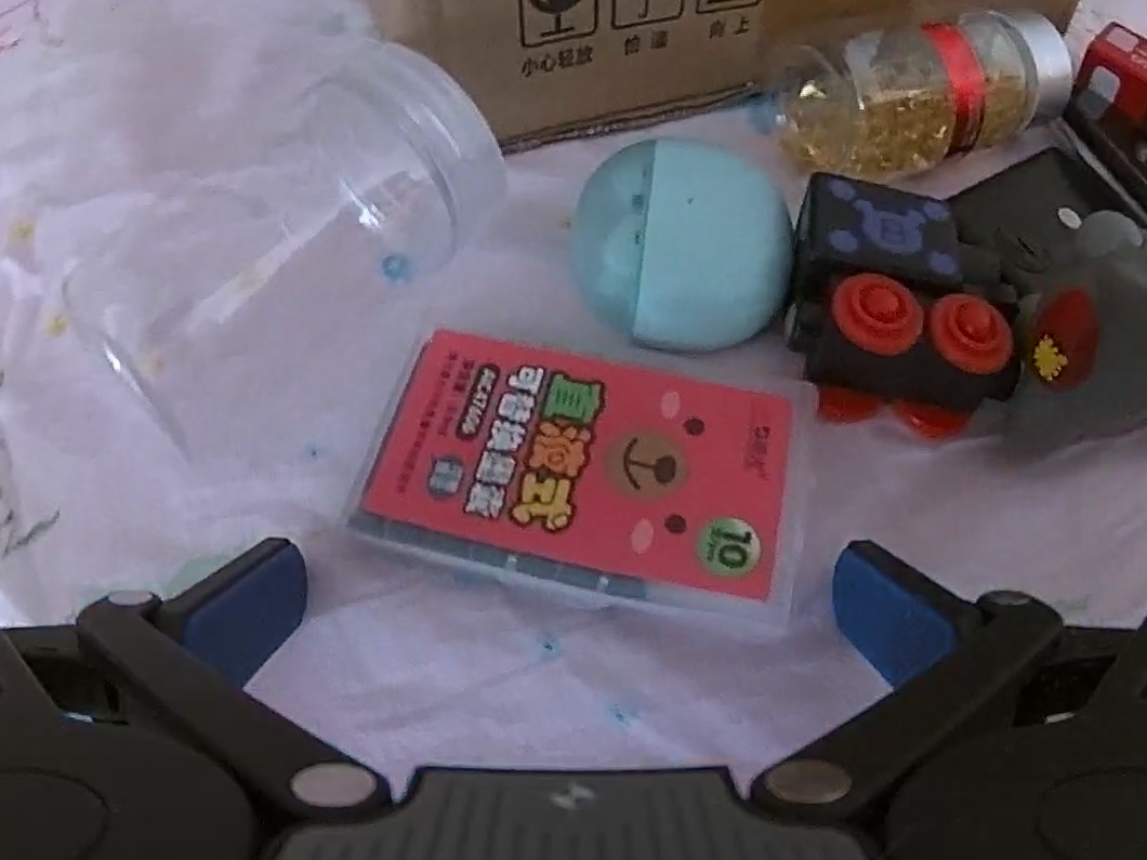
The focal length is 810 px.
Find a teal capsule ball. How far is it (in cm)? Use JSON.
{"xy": [676, 247], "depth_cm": 16.8}
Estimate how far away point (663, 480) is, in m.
0.15
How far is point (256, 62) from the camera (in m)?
0.24
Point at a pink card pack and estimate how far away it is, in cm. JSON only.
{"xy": [591, 484], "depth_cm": 14.9}
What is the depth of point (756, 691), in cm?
13.5
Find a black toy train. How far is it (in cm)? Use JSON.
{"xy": [893, 302], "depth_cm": 15.1}
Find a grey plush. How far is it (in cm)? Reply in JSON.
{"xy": [1121, 343], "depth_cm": 13.0}
